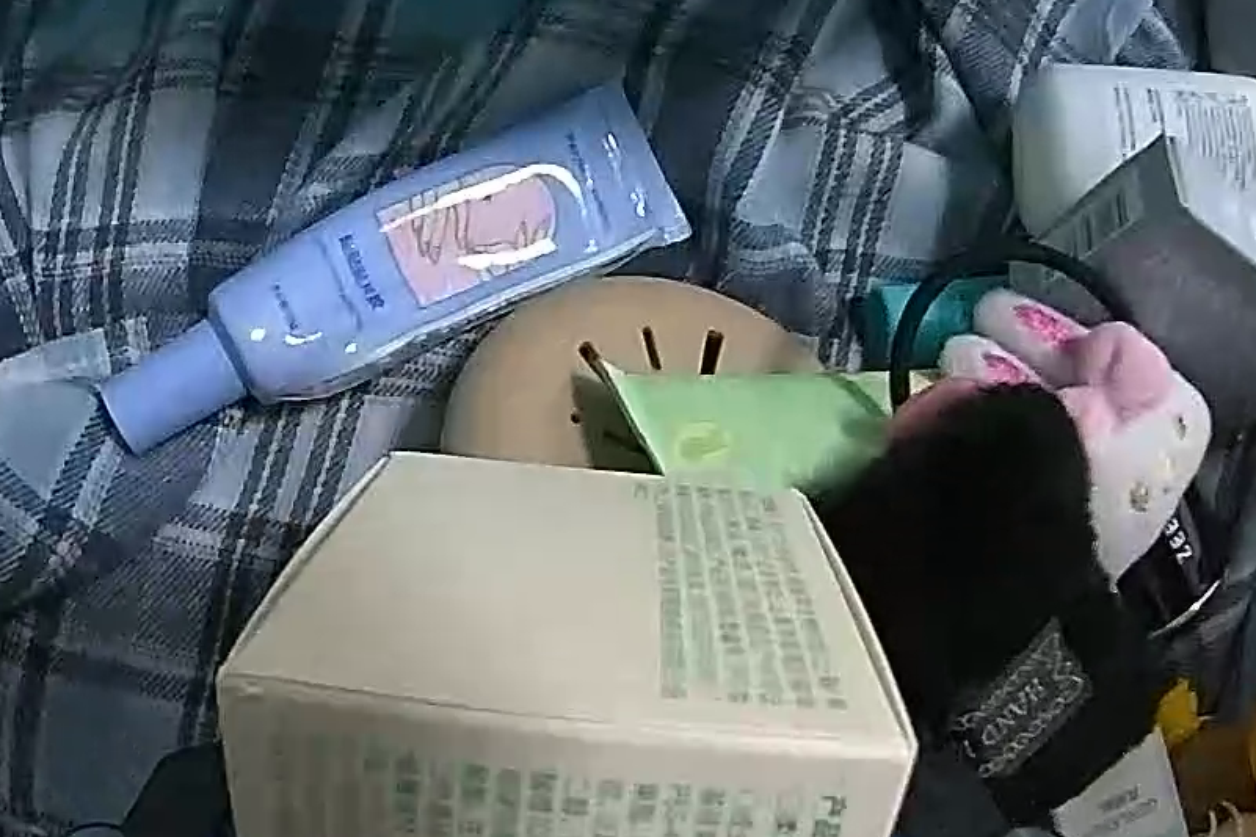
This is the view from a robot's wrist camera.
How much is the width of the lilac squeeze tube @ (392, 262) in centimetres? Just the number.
2.8

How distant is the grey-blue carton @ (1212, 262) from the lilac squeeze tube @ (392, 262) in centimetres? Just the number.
14.3

